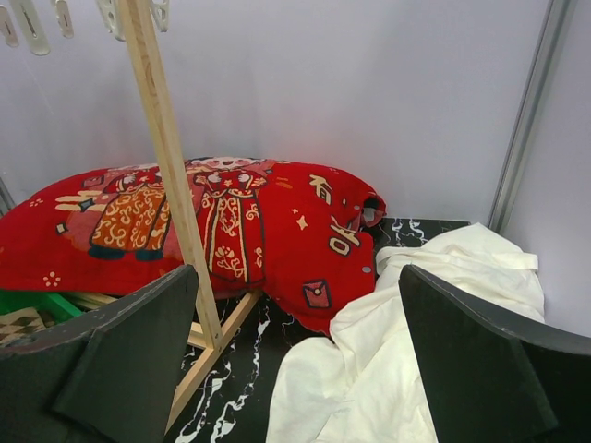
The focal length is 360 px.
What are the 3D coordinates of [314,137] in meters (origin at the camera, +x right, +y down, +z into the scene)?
(0.031, -0.181, 0.747)

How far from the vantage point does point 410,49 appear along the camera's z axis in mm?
630

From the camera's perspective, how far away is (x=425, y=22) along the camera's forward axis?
1.986 ft

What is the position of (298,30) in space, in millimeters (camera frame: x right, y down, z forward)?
(-1, -348, 642)

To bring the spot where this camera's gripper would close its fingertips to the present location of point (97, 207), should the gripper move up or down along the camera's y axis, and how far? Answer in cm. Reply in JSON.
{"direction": "up", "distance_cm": 4.8}

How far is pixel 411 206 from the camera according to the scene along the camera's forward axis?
31.38 inches

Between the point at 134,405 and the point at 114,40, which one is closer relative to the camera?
the point at 134,405

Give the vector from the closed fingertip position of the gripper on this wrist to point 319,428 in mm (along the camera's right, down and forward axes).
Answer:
(24, 207, 250)

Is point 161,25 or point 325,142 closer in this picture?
point 161,25

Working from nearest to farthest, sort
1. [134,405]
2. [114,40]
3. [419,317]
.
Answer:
[134,405] → [419,317] → [114,40]

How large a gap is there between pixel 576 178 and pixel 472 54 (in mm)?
270

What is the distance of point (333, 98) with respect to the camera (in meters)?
0.696

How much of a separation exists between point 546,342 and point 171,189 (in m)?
0.349

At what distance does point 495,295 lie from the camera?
22.15 inches

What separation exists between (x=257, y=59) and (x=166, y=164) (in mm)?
420

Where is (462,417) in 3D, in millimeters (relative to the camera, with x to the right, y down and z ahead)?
(42, 49, 92)

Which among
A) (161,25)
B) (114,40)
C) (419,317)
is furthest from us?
(114,40)

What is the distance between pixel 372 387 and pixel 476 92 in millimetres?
540

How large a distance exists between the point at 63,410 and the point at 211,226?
0.485 meters

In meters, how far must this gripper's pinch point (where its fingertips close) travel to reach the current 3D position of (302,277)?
0.380

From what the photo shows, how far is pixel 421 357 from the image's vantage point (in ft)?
0.402

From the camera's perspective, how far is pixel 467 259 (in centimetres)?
62.4

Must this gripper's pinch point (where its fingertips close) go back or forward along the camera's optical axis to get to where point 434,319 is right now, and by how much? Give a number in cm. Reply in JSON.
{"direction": "back", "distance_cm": 3.9}

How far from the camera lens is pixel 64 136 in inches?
32.16

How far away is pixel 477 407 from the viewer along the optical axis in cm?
8.3

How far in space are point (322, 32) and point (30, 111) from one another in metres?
0.665

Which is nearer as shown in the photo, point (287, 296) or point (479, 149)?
point (287, 296)
